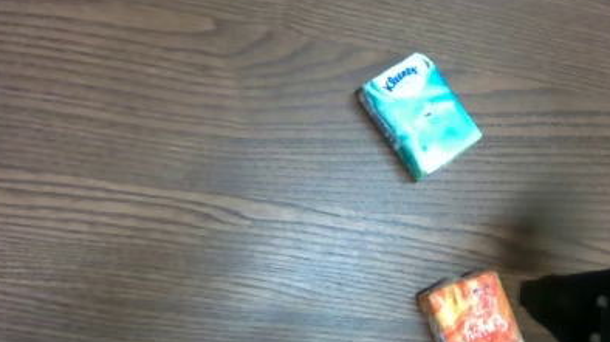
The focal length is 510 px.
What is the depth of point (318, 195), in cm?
34.4
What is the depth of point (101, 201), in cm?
31.3
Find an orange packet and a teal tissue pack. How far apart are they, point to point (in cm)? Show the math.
Orange packet: at (465, 305), depth ≈ 32.8 cm
Teal tissue pack: at (426, 126), depth ≈ 33.7 cm
Difference across the image ≈ 12.1 cm
Depth difference = 33.7 - 32.8 = 0.9 cm
Total distance = sqrt(difference across the image^2 + depth difference^2) = sqrt(12.1^2 + 0.9^2) = 12.1 cm
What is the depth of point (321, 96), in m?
0.353
